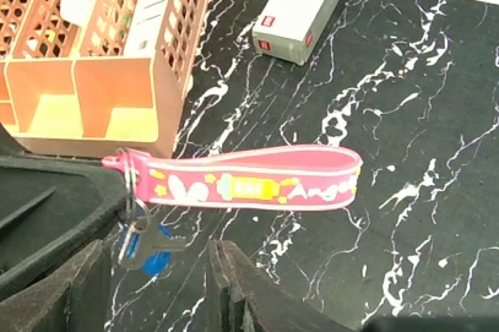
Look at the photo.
### Is the arm lined up on the small blue-headed key near [148, 245], give or take 2.3 cm? (Y/N)
N

### how far in front of the tool tip is the pink tag near [298, 177], along the approach
Answer in cm.
Around 3.6 cm

### How far are the gripper fingertips from the small white box near [293, 21] (cm)?
Around 38.8 cm

